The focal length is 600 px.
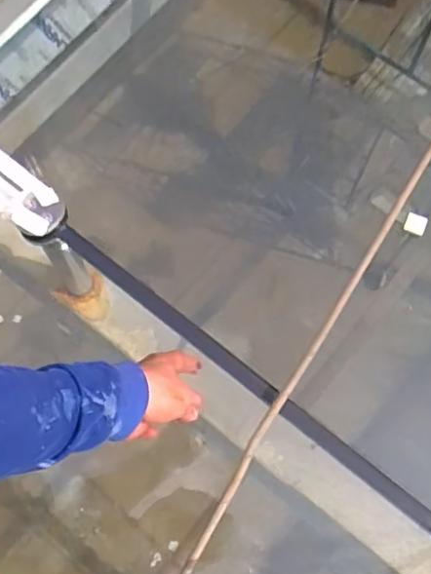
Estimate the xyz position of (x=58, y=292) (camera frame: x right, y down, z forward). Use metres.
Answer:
(-0.283, 0.016, 1.103)

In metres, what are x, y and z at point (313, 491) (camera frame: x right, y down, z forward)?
(0.174, 0.364, 1.023)

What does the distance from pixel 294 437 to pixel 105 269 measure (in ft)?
1.44

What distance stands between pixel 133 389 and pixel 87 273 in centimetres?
64.0

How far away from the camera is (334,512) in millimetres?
1008

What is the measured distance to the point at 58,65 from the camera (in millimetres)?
1482

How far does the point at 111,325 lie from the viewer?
1.12 meters

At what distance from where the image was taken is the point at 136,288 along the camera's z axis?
0.87 m

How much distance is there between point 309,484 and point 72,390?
0.70 metres

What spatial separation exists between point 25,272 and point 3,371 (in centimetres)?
84.1

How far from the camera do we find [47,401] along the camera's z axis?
40.8cm

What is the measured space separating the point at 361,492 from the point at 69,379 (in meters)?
0.72

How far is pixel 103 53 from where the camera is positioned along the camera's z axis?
158.6 centimetres

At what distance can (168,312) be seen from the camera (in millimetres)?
866

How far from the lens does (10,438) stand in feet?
1.21

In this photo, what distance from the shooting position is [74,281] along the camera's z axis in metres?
1.10

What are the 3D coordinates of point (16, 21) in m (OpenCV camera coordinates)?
(-0.323, -0.419, 1.057)
